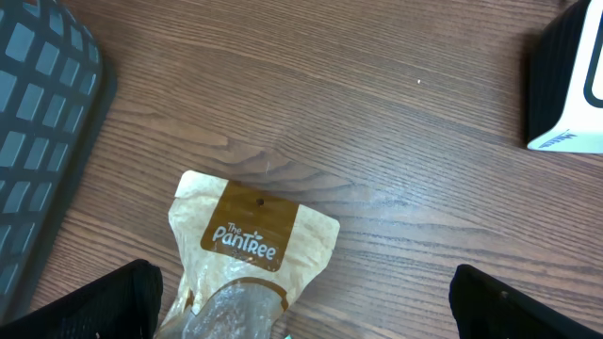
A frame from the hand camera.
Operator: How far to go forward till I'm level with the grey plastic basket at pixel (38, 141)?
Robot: 0.150 meters
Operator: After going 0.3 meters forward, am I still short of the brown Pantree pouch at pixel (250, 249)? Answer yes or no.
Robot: No
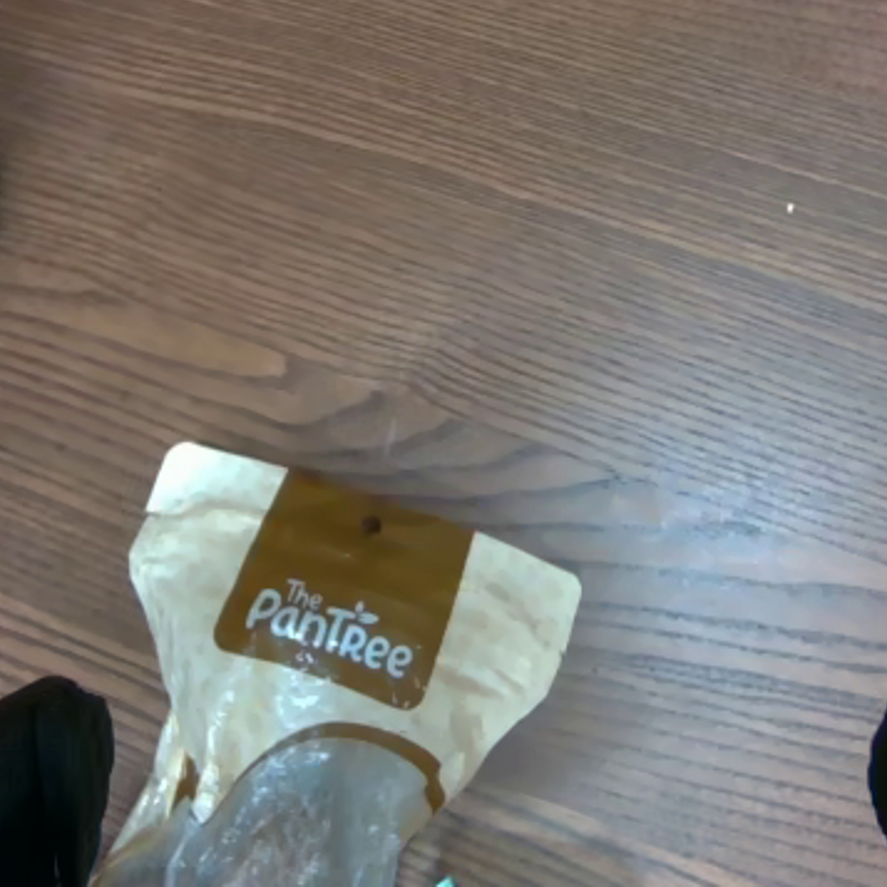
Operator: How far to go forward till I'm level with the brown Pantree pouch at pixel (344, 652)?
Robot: 0.124 meters
